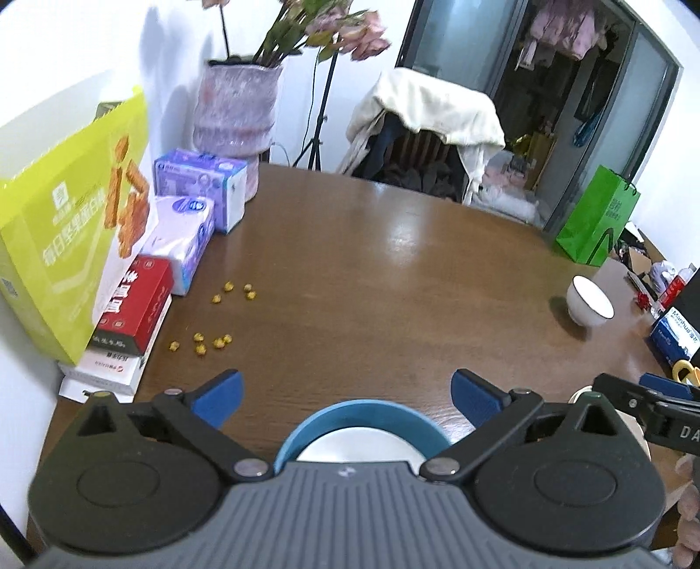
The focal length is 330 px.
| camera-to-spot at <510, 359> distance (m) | 0.4 |
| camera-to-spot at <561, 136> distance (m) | 3.1 |
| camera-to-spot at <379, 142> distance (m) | 1.3 |
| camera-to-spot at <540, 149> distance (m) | 3.4 |
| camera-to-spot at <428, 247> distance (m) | 0.6 |
